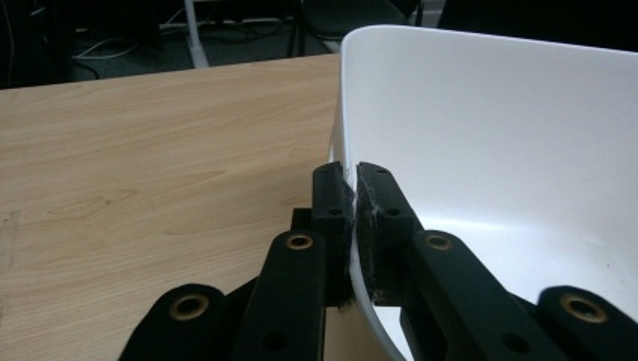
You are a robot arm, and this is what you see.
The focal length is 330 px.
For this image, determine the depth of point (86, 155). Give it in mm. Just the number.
293
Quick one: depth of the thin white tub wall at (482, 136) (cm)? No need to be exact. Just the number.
23
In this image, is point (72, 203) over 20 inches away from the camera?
no
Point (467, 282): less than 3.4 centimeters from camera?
no
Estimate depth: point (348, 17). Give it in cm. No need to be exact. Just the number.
108
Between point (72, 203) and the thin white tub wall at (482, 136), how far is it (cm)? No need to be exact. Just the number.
31
